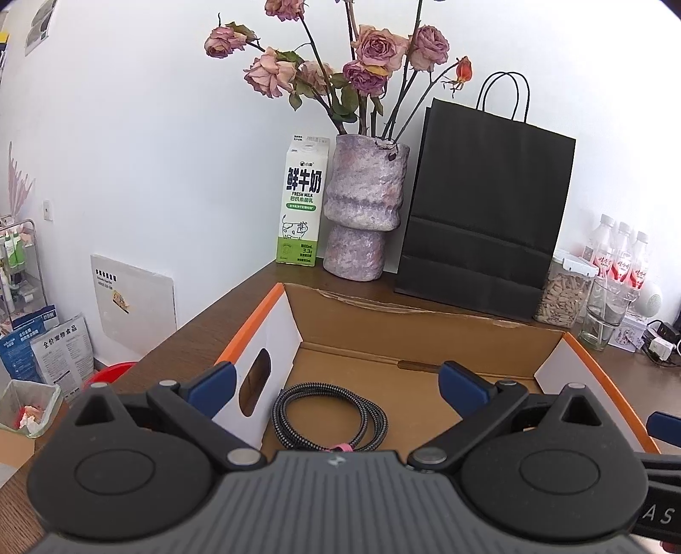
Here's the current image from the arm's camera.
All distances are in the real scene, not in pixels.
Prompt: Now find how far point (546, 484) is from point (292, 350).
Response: Roughly 27.9 centimeters

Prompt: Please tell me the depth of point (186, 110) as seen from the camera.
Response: Roughly 62.0 centimeters

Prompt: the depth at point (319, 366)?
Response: Roughly 31.3 centimeters

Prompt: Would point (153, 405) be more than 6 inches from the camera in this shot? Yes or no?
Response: No

